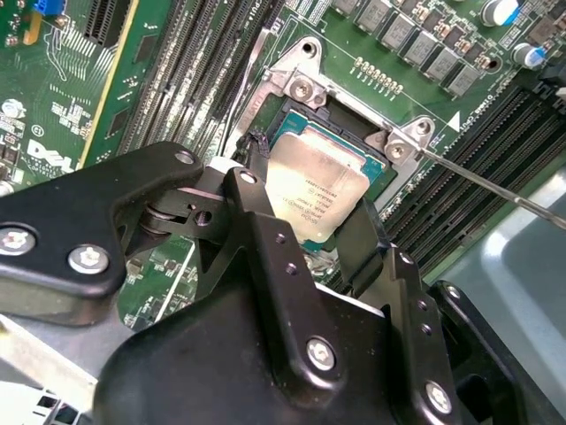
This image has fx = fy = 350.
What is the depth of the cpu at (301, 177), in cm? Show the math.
Actual span ≈ 4.3 cm
Edge pixels: (269, 157), (353, 209)
Apparent span = √((353 − 269)² + (209 − 157)²) = 99 px
Distance = focal length × actual span / apparent span = 350 × 4.3 / 99 = 15.2 cm
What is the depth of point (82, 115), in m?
0.15
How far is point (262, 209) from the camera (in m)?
0.10
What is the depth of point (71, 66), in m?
0.14
